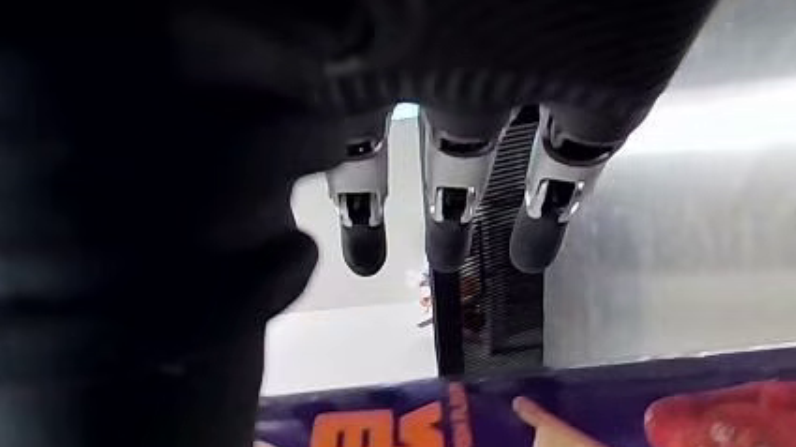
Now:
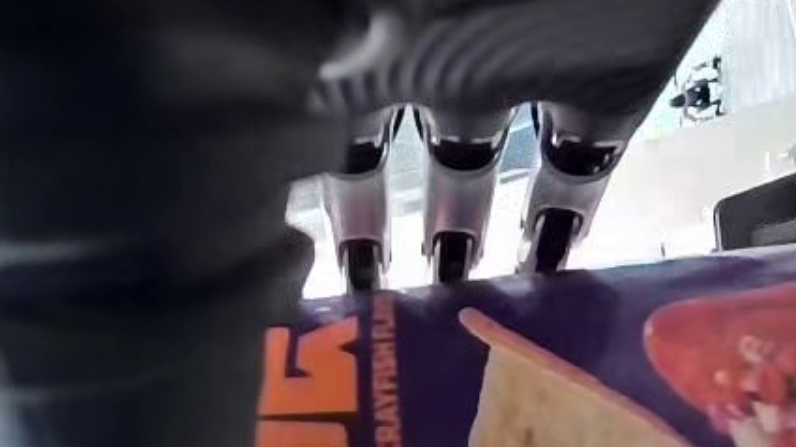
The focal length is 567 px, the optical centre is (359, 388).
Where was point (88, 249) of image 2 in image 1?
on the gripper
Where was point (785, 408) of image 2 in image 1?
moved
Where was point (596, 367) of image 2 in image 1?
moved
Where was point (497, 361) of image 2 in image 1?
moved
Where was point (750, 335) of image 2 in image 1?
moved
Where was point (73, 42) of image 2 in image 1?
on the gripper
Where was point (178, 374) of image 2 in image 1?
on the gripper
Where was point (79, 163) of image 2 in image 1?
on the gripper
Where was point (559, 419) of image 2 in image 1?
moved
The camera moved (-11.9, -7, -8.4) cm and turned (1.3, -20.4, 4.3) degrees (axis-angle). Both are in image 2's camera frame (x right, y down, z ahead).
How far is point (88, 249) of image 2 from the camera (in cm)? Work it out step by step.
In image 1: it moves with the camera, so can't triangulate
Depth by eye ≈ 4.6 cm
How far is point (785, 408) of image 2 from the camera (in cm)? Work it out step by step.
In image 1: it moved, so can't triangulate
Depth by eye ≈ 8.5 cm
